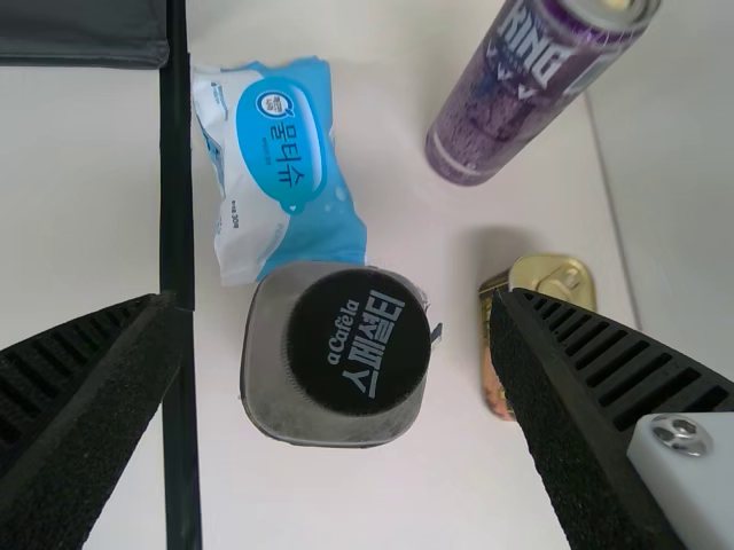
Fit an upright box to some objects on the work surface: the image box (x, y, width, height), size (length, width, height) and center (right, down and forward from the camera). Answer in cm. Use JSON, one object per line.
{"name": "blue wet wipes pack", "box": [193, 57, 173, 228], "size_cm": [12.3, 8.0, 5.8], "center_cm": [-5.3, -6.1, 26.8]}

